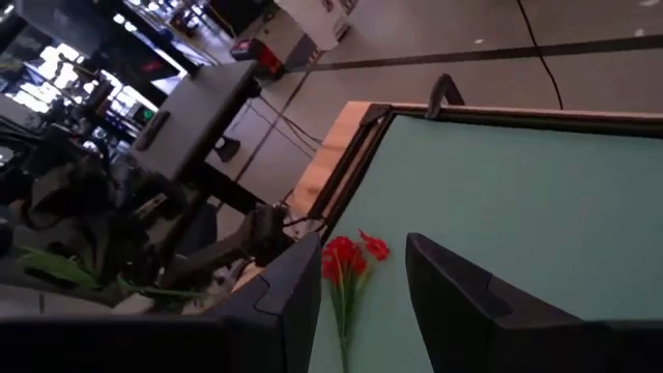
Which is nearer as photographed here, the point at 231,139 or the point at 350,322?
the point at 350,322

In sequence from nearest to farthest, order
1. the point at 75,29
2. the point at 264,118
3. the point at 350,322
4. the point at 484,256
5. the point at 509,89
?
the point at 484,256, the point at 350,322, the point at 75,29, the point at 509,89, the point at 264,118

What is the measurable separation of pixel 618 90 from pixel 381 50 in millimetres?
1607

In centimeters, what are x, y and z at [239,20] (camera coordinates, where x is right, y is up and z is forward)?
(-132.5, 236.4, 471.9)

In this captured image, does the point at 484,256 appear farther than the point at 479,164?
No

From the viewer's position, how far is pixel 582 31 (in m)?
1.599

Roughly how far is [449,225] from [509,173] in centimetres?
12.2

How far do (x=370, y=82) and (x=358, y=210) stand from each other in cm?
199.2

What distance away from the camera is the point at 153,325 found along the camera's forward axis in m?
0.035

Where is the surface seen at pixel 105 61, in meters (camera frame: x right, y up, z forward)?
(-0.733, 0.405, 1.068)

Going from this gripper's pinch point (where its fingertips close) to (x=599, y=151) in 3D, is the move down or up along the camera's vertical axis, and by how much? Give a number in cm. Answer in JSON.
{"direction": "up", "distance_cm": 6.9}

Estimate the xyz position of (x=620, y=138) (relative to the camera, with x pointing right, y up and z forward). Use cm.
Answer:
(39.0, 6.8, 45.4)

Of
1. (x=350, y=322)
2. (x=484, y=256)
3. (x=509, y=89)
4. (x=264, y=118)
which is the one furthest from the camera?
(x=264, y=118)

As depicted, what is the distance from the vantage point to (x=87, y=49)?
1.043m

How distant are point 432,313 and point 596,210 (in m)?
0.466

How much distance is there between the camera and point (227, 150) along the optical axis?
322.1 cm

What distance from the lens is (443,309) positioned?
77mm

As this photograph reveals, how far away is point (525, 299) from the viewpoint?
0.065 m

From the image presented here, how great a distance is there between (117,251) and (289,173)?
2093 mm

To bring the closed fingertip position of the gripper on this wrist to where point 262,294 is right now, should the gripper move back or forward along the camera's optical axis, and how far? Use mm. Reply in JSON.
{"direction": "back", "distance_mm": 44}

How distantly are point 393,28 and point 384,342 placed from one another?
8.688 ft

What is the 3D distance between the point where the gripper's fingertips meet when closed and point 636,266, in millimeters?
436

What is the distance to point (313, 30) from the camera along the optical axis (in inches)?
117.52

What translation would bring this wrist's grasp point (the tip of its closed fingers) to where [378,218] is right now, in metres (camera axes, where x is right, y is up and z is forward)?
(0.072, -0.037, 0.515)

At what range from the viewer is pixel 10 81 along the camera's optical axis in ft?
10.558

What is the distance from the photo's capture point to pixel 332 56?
118.48 inches

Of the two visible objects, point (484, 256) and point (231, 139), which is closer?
point (484, 256)
